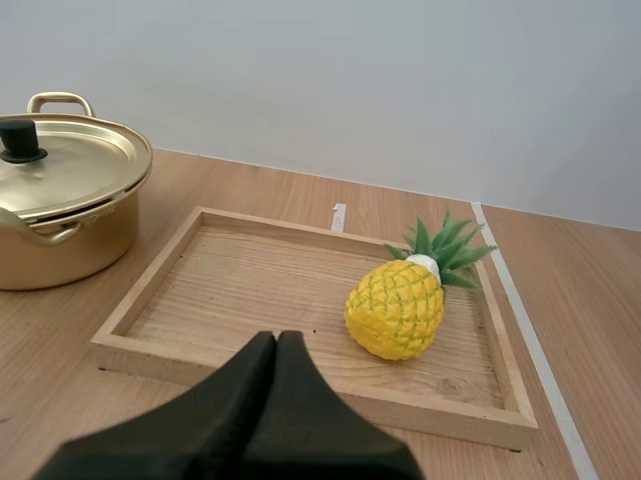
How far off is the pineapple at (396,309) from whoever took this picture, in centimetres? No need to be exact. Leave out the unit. 23
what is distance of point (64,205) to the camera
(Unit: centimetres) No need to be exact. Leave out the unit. 24
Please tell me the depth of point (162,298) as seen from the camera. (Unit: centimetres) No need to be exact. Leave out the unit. 28
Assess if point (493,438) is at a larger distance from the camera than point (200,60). no
